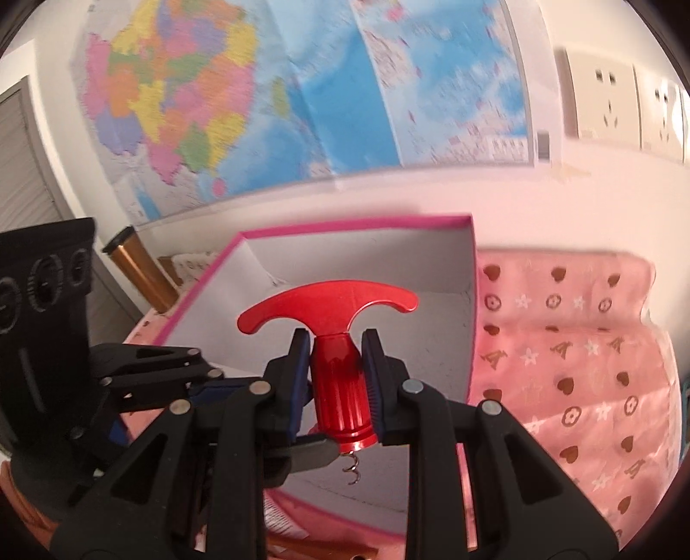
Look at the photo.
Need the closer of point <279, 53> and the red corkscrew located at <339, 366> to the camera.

The red corkscrew located at <339, 366>.

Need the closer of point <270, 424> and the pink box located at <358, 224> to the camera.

Point <270, 424>.

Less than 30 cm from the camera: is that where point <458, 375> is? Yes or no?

Yes.

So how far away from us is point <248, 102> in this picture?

25.0 cm.

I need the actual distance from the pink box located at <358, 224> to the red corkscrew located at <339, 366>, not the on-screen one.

18.0 cm.

